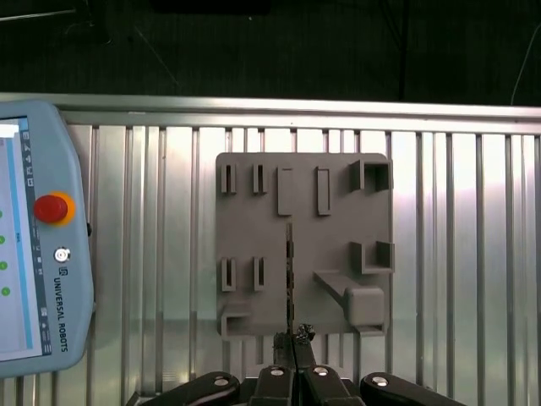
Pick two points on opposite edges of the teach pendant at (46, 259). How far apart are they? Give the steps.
Actual size ≈ 28.9 cm
Edge pixels: (46, 102), (46, 371)
Size in pixels = 371 - 102 = 269 px
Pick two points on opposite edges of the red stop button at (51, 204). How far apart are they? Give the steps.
Actual size ≈ 2.8 cm
Edge pixels: (51, 195), (51, 222)
Size in pixels = 222 - 195 = 27 px
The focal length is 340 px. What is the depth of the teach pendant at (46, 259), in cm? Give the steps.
Depth = focal length · actual size / size in pixels = 340 · 28.9 / 269 = 36.5 cm
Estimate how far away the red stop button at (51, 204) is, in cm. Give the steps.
Depth = focal length · actual size / size in pixels = 340 · 2.8 / 27 = 35.3 cm
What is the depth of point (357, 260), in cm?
38.6
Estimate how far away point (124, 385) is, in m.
0.391
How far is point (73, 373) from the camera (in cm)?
38.6
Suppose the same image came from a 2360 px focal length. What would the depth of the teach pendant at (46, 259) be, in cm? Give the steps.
Depth = focal length · actual size / size in pixels = 2360 · 28.9 / 269 = 253.5 cm
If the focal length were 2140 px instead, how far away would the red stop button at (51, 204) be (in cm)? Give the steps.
Depth = focal length · actual size / size in pixels = 2140 · 2.8 / 27 = 221.9 cm
